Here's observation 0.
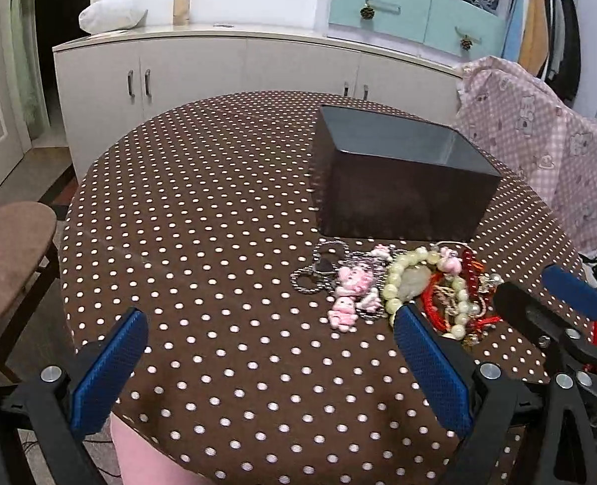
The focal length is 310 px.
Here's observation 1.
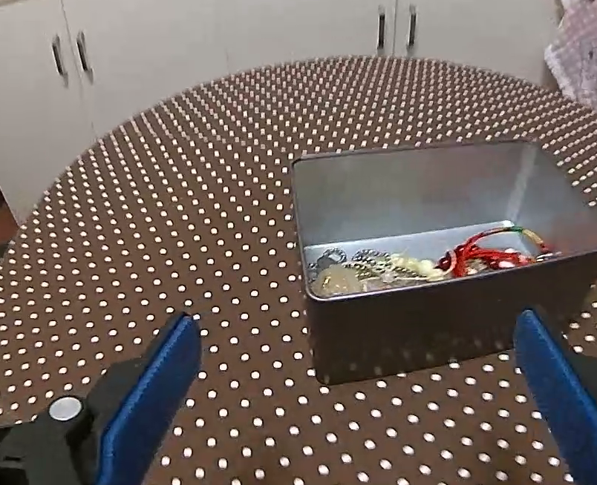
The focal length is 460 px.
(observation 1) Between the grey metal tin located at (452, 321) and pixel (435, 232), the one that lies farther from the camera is pixel (435, 232).
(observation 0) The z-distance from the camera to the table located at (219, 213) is 8.8 inches.
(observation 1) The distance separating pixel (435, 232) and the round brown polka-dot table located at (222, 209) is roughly 5.6 inches.
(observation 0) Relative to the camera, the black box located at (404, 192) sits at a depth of 7.9 inches.
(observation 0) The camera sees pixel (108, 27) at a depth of 34.3 inches.
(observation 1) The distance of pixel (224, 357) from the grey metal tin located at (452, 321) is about 4.5 inches.
